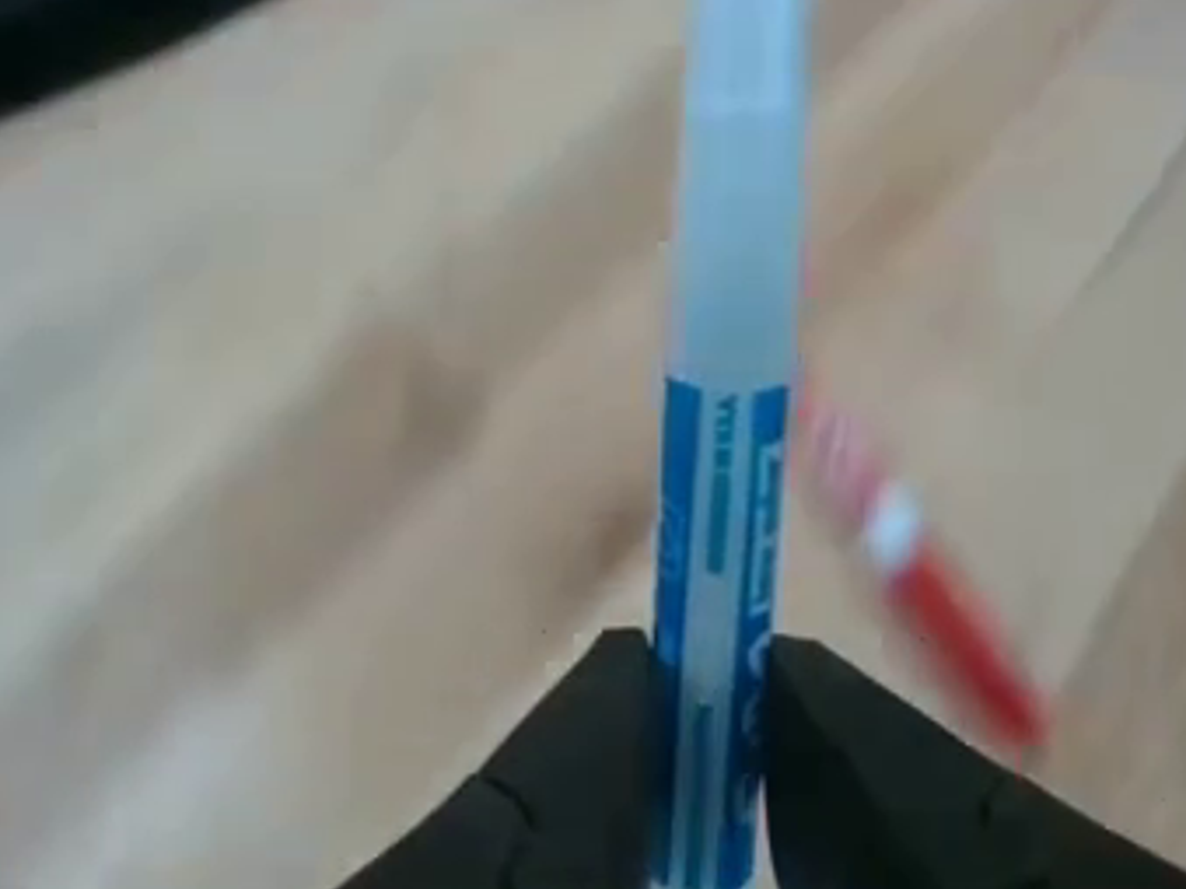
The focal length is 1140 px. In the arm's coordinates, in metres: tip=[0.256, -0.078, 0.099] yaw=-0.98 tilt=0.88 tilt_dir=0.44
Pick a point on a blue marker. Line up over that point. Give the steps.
Blue marker: at (715, 414)
Spot straight below the gripper: (714, 687)
Offset right in the image: about -0.007 m
Offset up in the image: about 0.012 m
Image right, in the arm's axes = (cos(yaw), sin(yaw)) = (cos(-0.98), sin(-0.98)) = (0.557, -0.830)
Image up, in the arm's axes = (-sin(yaw), cos(yaw)) = (0.830, 0.557)
Move = offset right * image right + offset up * image up = -0.007 * (0.557, -0.830) + 0.012 * (0.830, 0.557) = (0.006, 0.012) m
Goal = tip + move = (0.256, -0.078) + (0.006, 0.012) = (0.262, -0.066) m
Length of the move = sqrt(0.006^2 + 0.012^2) = 0.013 m
Already lined up (within 0.02 m)? 0.013 < 0.02, so yes
